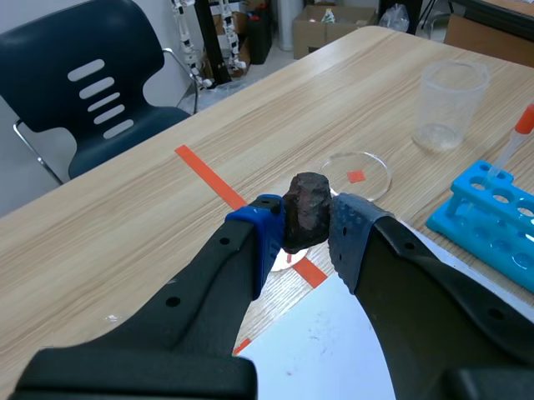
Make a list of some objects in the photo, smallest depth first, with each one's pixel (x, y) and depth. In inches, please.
white paper sheet: [326, 347], 11.8 in
blue test tube rack: [495, 223], 13.4 in
clear plastic cup: [452, 91], 14.8 in
clear petri dish: [364, 174], 16.9 in
dark blue chair: [83, 69], 34.4 in
clear plastic bag: [207, 97], 66.9 in
clear plastic bag: [396, 17], 68.7 in
cardboard box: [239, 20], 70.1 in
cardboard box: [310, 34], 71.9 in
cardboard box: [244, 55], 73.2 in

